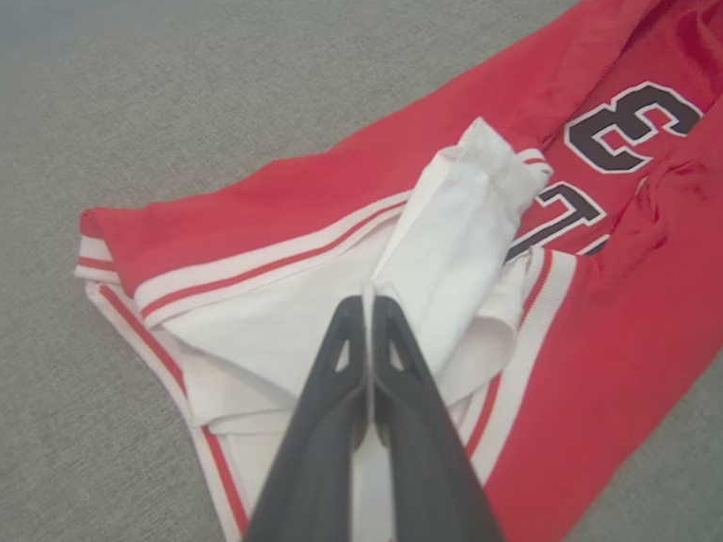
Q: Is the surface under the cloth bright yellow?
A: No, it's grey.
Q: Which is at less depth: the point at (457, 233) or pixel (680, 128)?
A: point at (457, 233)
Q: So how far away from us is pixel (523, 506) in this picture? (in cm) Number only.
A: 14.3
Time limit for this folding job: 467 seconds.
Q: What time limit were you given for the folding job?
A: The time limit is 467 seconds.
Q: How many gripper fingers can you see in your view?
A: Two.
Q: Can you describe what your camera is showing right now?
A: A red garment with striped trim and dark lettering outlined in white lies crumpled on a grey, fabric-like surface. Part of it is folded over so that white material shows in the middle. My dark gripper fingers reach in from the bottom of the view, over the white part.
